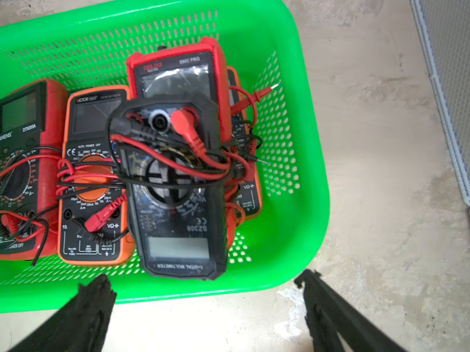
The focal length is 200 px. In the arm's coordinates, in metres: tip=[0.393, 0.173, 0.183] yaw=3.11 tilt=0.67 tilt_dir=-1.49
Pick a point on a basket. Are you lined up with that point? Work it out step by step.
Basket: pixel (73, 47)
Going straight down, the gripper lands at: (212, 267)
Offset right in the image ≈ -0.162 m
Offset up in the image ≈ 0.208 m
Image right, in the arm's axes = (cos(yaw), sin(yaw)) = (cos(3.11), sin(3.11)) = (-1.000, 0.032)
Image up, in the arm's axes = (-sin(yaw), cos(yaw)) = (-0.032, -1.000)
Move = offset right * image right + offset up * image up = -0.162 * (-1.000, 0.032) + 0.208 * (-0.032, -1.000) = (0.155, -0.213) m
New position = tip + move = (0.393, 0.173) + (0.155, -0.213) = (0.548, -0.040) m
Length of the move = sqrt(0.155^2 + (-0.213)^2) = 0.263 m
Lined up (within 0.02 m)? 0.263 >= 0.02, so no
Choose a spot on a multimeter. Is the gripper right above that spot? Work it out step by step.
Multimeter: pixel (87, 248)
Going straight down, the gripper lands at: (212, 267)
Offset right in the image ≈ -0.122 m
Offset up in the image ≈ 0.003 m
Image right, in the arm's axes = (cos(yaw), sin(yaw)) = (cos(3.11), sin(3.11)) = (-1.000, 0.032)
Image up, in the arm's axes = (-sin(yaw), cos(yaw)) = (-0.032, -1.000)
Move = offset right * image right + offset up * image up = -0.122 * (-1.000, 0.032) + 0.003 * (-0.032, -1.000) = (0.122, -0.007) m
New position = tip + move = (0.393, 0.173) + (0.122, -0.007) = (0.515, 0.166) m
Length of the move = sqrt(0.122^2 + (-0.007)^2) = 0.122 m
Lined up (within 0.02 m)? 0.122 >= 0.02, so no
